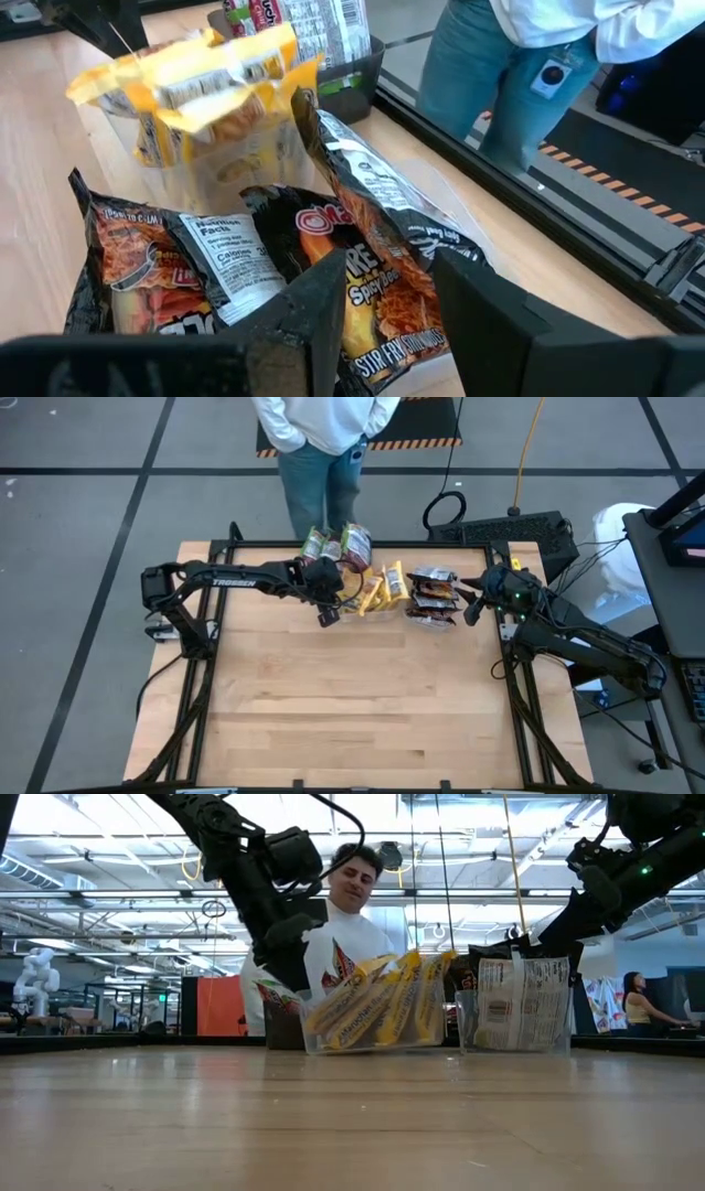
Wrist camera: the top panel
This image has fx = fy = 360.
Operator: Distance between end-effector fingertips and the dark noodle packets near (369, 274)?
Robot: approximately 4 inches
